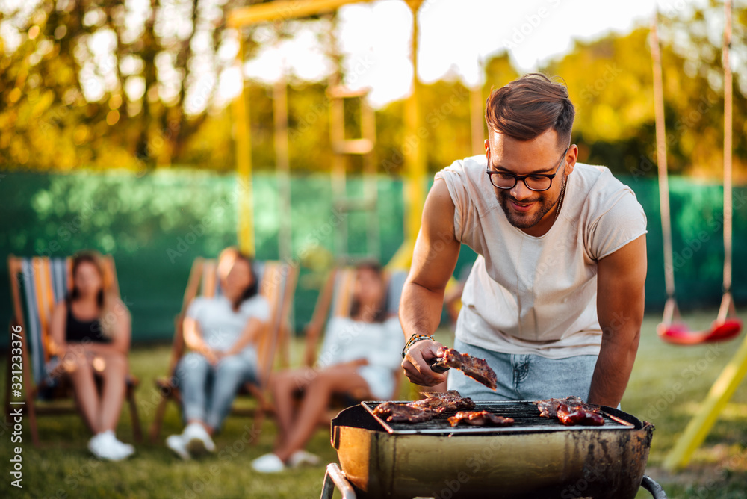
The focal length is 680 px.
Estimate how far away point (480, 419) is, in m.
2.049
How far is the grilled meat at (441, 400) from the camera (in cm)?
228.3
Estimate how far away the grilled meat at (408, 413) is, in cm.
216.4
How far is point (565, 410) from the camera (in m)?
2.148
